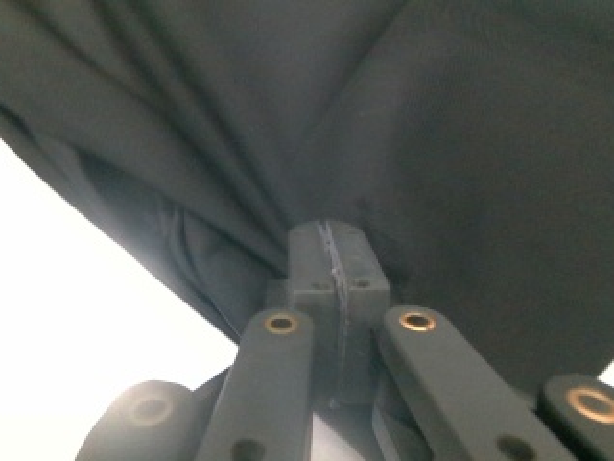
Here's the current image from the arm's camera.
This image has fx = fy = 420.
Do you think point x=352, y=344 or point x=495, y=83 is closer to the camera?
Answer:
Point x=352, y=344
Checking: how far is point x=271, y=108 from my camera right now? Roughly is fine.
Answer:
14 cm
What depth does the camera see the fabric at x=378, y=123 at? Roughly is fine.
Answer:
13 cm
How far into the scene is point x=394, y=145, counting from the camera? Roughly is fine.
Answer:
13 cm
